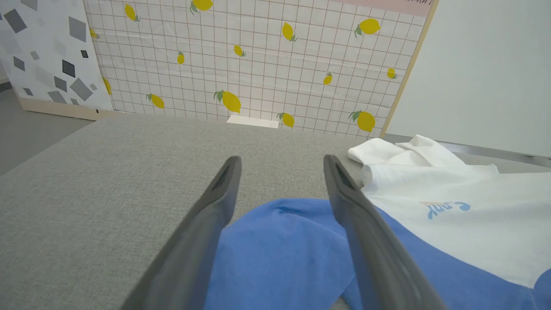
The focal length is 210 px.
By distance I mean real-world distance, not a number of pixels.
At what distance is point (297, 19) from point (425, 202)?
71.8 centimetres

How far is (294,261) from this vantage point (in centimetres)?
17.0

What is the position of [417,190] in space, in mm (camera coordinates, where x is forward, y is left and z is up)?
(255, -177, -53)

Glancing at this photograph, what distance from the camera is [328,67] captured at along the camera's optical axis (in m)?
0.808

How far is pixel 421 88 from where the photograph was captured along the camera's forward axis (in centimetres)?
99.6

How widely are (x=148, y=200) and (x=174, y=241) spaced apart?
19.7cm

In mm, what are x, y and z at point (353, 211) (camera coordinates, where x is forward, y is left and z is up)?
(75, -28, -23)

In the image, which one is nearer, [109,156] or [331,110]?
[109,156]

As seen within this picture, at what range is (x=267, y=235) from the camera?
0.596 ft

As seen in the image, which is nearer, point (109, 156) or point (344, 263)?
point (344, 263)

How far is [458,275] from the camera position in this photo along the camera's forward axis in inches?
7.00

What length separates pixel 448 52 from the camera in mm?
903

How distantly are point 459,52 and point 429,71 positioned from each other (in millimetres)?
140

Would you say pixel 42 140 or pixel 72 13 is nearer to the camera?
pixel 72 13

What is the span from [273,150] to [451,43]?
1.051m

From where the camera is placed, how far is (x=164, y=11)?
0.751 meters

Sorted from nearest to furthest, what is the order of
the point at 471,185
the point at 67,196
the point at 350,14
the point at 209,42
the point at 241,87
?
1. the point at 67,196
2. the point at 471,185
3. the point at 350,14
4. the point at 209,42
5. the point at 241,87

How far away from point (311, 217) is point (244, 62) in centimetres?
74.5

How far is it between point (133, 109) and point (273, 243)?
1027 millimetres

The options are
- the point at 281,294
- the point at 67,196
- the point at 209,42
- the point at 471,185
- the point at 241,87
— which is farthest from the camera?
the point at 241,87

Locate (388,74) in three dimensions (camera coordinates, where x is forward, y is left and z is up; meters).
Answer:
(0.801, -0.442, 0.281)

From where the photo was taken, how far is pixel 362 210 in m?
0.073

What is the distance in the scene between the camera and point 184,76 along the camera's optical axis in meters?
0.875
